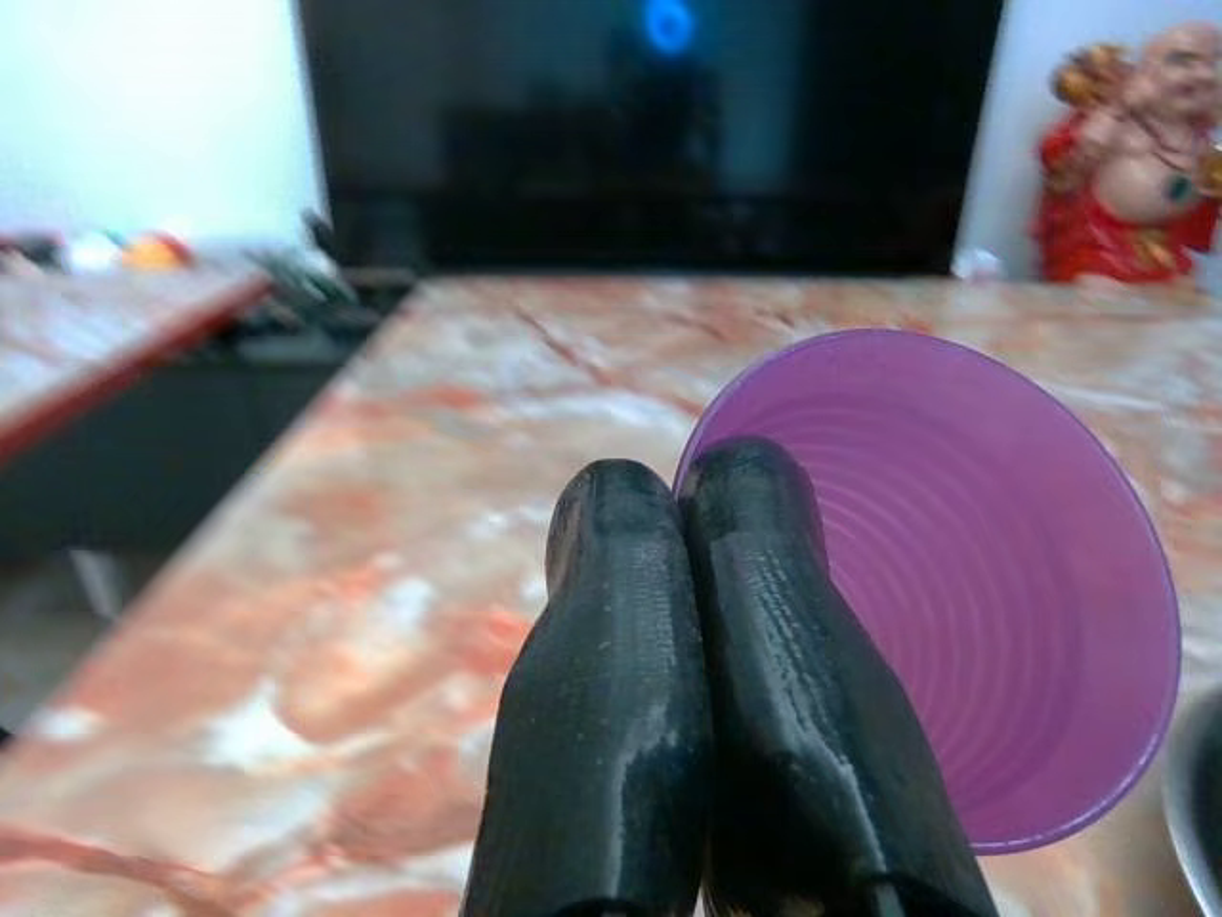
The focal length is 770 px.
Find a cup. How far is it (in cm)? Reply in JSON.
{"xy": [963, 574], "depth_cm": 14.3}
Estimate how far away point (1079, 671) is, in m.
0.123
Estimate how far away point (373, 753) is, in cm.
26.4
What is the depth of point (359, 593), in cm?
34.6
